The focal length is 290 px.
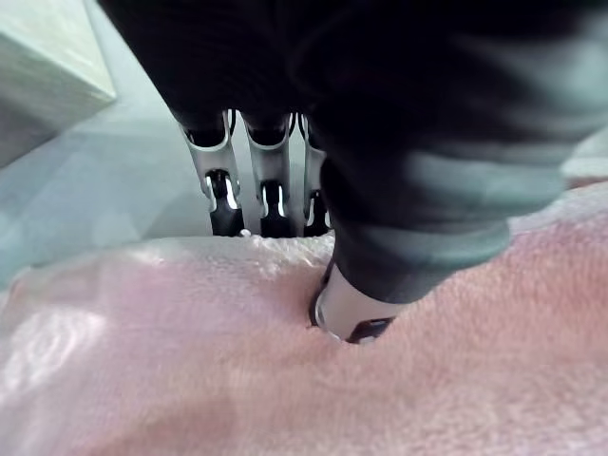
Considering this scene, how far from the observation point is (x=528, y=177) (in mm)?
54

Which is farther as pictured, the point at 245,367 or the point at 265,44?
the point at 245,367

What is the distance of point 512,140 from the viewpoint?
48mm

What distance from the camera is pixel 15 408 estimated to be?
0.107m

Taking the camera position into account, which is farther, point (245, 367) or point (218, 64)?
point (245, 367)

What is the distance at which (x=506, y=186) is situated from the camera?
5.5 cm

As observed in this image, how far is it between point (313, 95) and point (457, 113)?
3.0 centimetres

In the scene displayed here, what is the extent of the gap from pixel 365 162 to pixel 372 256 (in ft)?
0.078

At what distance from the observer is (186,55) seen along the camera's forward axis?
0.070 metres

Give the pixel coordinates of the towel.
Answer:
(286, 381)

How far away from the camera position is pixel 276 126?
116 mm

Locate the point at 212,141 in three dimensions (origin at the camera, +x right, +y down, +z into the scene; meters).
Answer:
(-0.038, -0.038, 0.112)

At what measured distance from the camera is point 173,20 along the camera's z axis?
61mm

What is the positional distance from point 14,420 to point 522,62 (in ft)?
0.592

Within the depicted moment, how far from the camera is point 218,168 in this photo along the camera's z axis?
0.119 m

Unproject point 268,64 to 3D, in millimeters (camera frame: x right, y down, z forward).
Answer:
(-10, -41, 68)

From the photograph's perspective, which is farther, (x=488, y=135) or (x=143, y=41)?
(x=143, y=41)

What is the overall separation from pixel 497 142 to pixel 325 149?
3.4 centimetres
